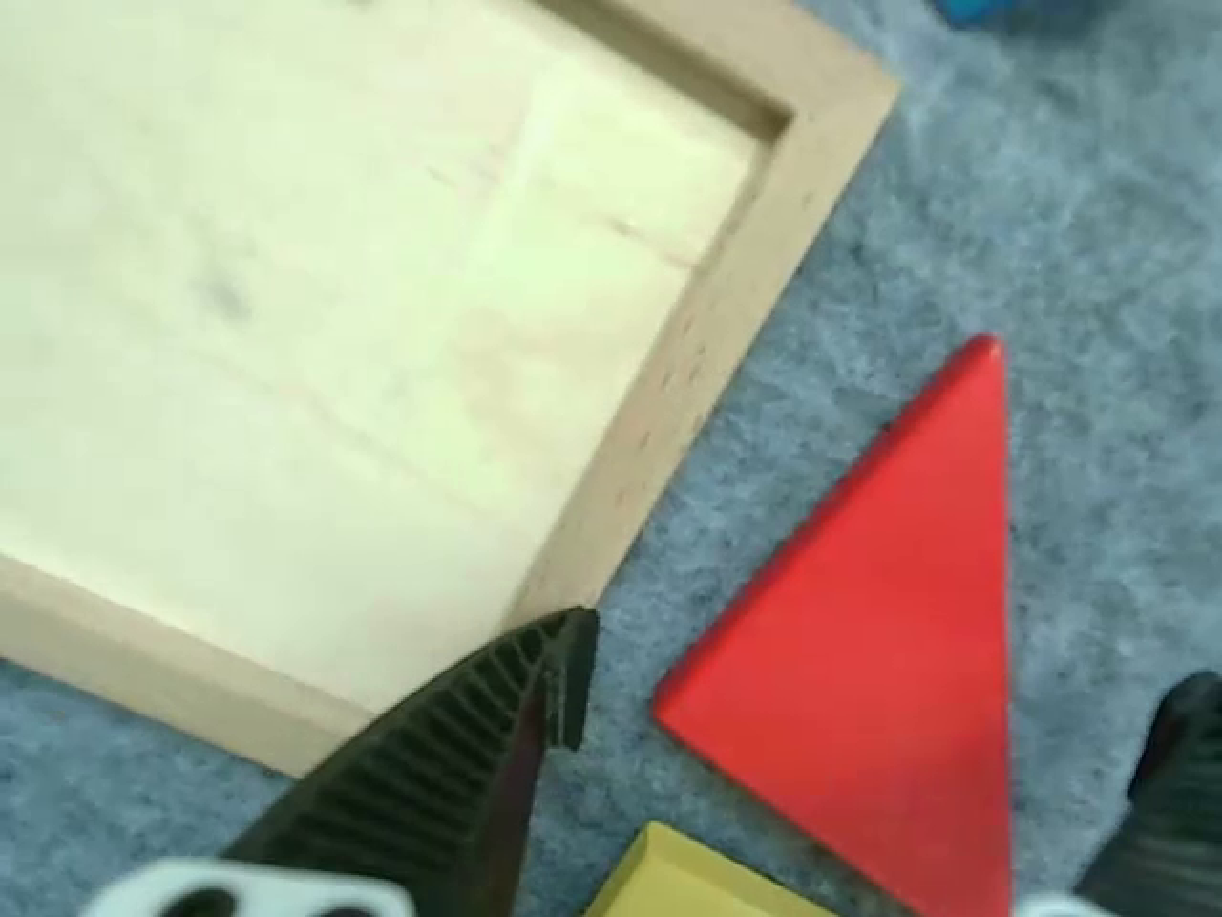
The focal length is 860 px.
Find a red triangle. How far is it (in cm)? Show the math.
Pixel: (842, 692)
Edge pixels: (712, 629), (1004, 627)
Apparent size = sqrt((1004 - 712)**2 + (629 - 627)**2) = 292 px
Actual size ~ 3.8 cm
Distance from the camera = focal length * actual size / apparent size = 860 * 3.8 / 292 = 11.2 cm
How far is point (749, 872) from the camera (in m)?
0.13
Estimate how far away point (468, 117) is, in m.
0.10
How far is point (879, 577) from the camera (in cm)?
11.0
